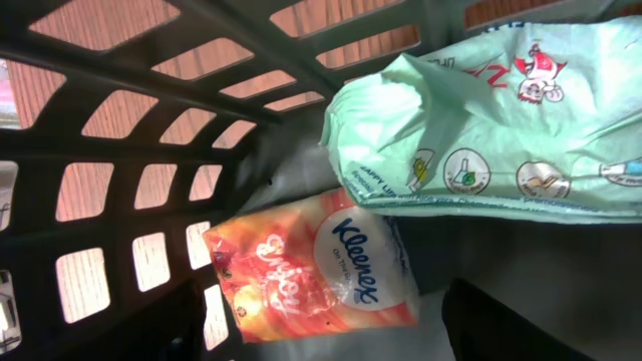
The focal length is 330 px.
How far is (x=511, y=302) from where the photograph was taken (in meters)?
0.121

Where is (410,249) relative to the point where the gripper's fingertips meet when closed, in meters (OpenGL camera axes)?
(0.036, 0.006, -0.036)

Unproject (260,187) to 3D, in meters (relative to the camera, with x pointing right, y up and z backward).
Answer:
(-0.030, -0.003, -0.152)

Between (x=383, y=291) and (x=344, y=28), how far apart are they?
80 mm

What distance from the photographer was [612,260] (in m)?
0.108

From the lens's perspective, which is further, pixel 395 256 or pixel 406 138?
pixel 395 256

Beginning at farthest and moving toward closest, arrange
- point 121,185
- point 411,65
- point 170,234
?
point 170,234 → point 121,185 → point 411,65

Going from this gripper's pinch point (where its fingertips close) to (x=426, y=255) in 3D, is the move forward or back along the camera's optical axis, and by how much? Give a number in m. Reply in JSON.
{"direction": "forward", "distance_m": 0.035}

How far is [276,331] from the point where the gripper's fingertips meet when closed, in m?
0.044

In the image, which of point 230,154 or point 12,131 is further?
point 230,154

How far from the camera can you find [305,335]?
12.5 cm

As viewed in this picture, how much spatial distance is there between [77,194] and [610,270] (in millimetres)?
323

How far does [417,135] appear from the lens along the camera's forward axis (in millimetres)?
70

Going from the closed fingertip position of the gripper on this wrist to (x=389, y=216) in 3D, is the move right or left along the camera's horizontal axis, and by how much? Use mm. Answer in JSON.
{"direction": "right", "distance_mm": 24}

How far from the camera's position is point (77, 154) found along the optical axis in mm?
87

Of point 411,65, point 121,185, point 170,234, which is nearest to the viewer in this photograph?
point 411,65

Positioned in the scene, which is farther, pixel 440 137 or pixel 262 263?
pixel 262 263

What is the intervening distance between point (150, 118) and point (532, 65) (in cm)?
10.4

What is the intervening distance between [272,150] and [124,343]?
0.097m

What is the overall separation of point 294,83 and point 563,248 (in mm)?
107

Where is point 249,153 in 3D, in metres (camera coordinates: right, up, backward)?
(-0.033, 0.012, -0.145)

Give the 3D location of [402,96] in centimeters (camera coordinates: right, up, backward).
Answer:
(1.7, 1.8, -6.8)

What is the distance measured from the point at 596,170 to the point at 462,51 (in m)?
0.041

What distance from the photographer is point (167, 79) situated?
3.22 inches

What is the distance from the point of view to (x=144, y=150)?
104 millimetres

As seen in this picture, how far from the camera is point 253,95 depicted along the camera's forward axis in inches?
4.20

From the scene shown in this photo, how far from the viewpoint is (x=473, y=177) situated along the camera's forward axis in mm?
85
